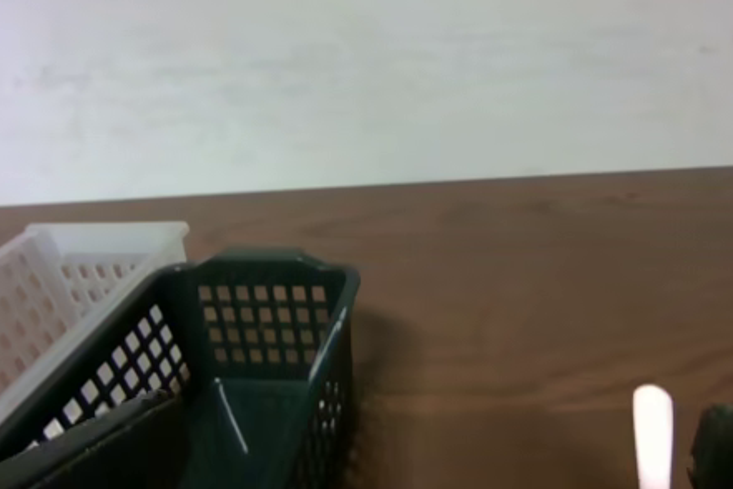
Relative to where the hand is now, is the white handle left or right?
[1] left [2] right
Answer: 2
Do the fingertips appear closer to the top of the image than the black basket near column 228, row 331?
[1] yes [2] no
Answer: 2
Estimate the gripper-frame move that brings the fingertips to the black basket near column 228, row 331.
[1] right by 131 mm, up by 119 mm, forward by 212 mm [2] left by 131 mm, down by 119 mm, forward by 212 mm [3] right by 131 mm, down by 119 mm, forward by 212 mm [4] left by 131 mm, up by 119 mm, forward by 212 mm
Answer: 2
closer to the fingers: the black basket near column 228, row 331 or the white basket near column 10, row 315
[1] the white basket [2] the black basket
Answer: 2
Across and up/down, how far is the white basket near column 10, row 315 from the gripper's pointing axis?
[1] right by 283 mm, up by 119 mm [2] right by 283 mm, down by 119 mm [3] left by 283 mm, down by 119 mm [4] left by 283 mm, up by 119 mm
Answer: 3
